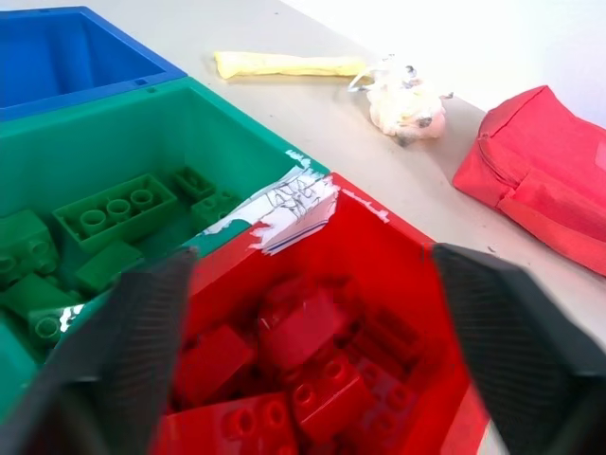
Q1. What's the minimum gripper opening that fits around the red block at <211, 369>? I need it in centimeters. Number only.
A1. 3.4

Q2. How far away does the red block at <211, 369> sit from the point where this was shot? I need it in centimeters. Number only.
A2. 15.6

